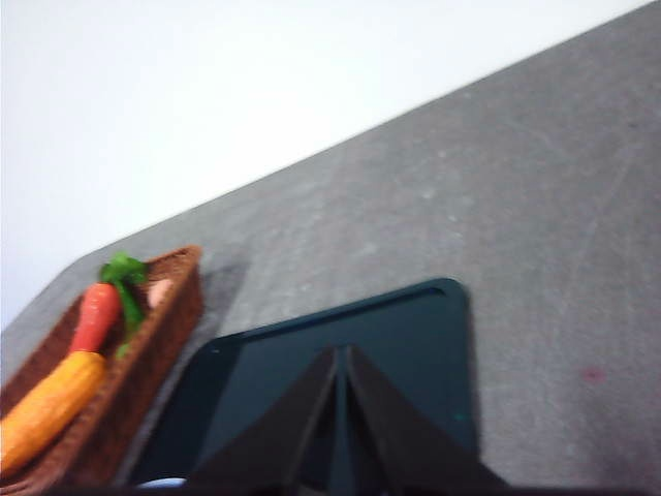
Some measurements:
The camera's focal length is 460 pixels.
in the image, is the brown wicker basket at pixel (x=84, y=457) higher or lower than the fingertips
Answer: lower
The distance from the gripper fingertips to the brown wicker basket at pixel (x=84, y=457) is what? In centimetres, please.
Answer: 31.3
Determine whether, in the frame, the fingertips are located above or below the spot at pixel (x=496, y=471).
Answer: above
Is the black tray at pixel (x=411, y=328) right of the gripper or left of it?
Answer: right
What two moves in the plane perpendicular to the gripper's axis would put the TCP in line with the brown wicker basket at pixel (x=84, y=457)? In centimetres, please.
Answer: left: 18.6, down: 19.5
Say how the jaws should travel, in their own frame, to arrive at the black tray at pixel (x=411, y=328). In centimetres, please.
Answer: right: 5.2, down: 10.5, forward: 18.9
